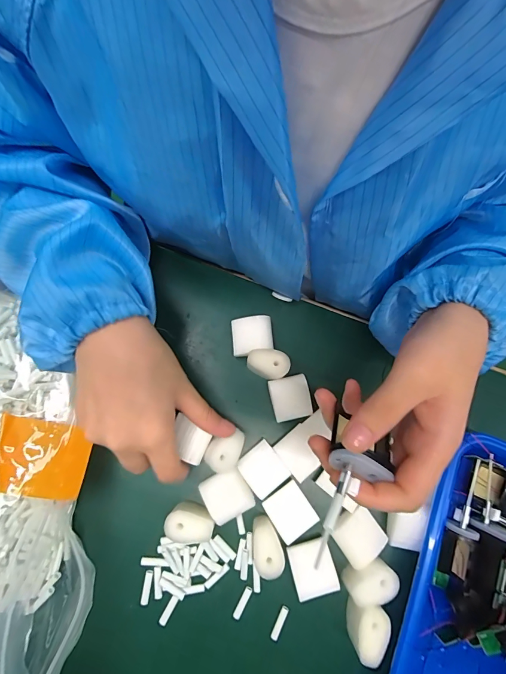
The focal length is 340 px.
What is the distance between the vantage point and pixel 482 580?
25.5cm

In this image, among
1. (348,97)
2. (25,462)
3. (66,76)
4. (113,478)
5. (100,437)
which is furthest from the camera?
(113,478)

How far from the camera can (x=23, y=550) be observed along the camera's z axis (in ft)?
0.889

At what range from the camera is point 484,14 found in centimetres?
12.1

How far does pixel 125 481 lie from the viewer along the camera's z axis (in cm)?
29.1

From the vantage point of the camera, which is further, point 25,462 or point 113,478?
point 113,478

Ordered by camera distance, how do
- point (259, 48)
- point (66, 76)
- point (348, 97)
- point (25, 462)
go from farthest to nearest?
point (25, 462)
point (66, 76)
point (348, 97)
point (259, 48)

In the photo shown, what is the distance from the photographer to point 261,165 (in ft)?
0.593

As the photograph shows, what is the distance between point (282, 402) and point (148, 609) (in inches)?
7.62

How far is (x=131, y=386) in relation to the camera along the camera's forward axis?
22.3cm

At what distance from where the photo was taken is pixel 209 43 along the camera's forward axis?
130 millimetres

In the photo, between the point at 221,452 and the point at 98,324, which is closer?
the point at 98,324

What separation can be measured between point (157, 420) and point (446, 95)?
0.747ft

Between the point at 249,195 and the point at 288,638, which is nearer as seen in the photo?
the point at 249,195

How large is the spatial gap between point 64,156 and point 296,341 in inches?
9.24

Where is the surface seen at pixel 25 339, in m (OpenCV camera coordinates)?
(-0.145, 0.001, 0.219)

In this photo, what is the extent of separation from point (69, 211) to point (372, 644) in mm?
365

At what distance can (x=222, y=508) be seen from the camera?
0.271 m

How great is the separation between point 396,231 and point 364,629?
276 mm

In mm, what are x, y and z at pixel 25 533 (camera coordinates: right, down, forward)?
(-183, 158, 276)

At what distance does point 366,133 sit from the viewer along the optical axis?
0.535 ft

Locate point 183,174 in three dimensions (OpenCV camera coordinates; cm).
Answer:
(-4.1, -9.5, 20.2)
